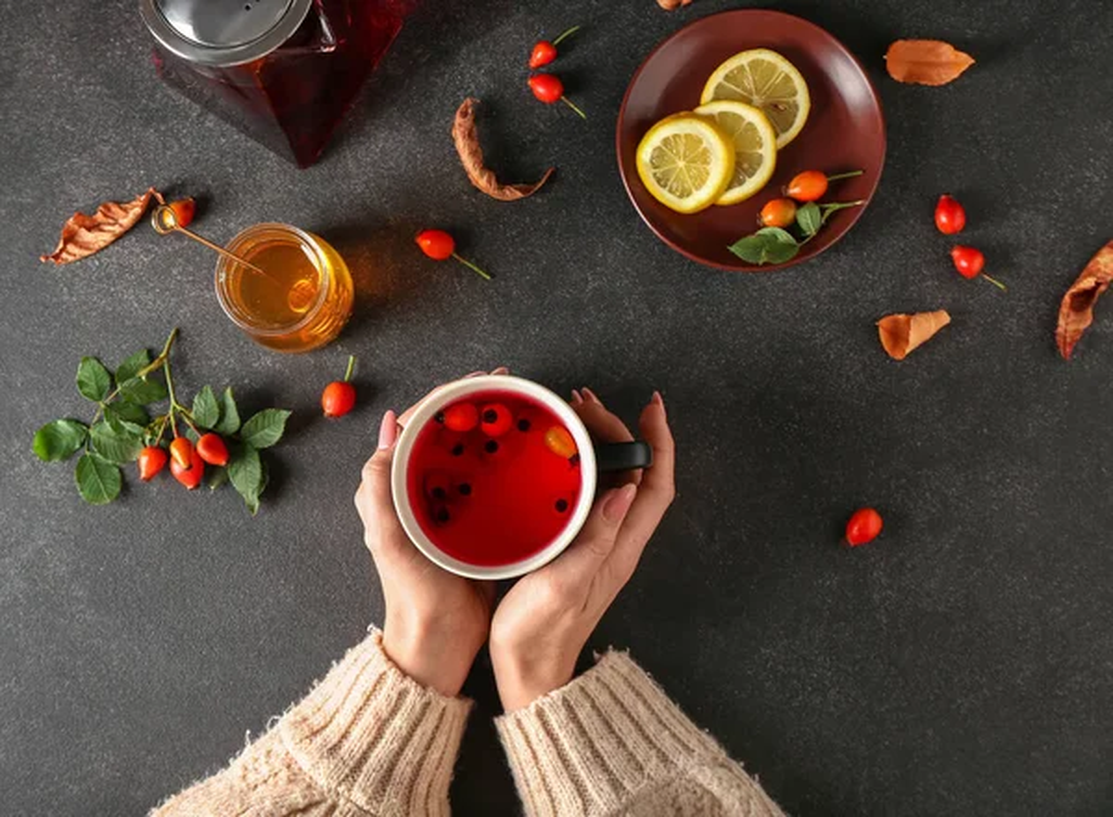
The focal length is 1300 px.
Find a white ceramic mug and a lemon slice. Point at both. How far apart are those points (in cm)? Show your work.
White ceramic mug: at (581, 442), depth: about 67.9 cm
Lemon slice: at (746, 145), depth: about 76.9 cm
Offset in the image plane: about 20.0 cm
Depth offset = 76.9 - 67.9 = 9.0 cm
Straight-line distance = sqrt(offset in the image plane^2 + depth offset^2) = sqrt(20.0^2 + 9.0^2) = 21.9 cm
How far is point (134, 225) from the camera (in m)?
0.822
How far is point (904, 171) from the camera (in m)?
0.809
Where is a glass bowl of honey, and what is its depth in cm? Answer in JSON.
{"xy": [284, 288], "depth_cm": 79.6}
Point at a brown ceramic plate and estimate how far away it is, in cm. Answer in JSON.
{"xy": [811, 149], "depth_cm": 78.6}
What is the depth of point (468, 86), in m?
0.819
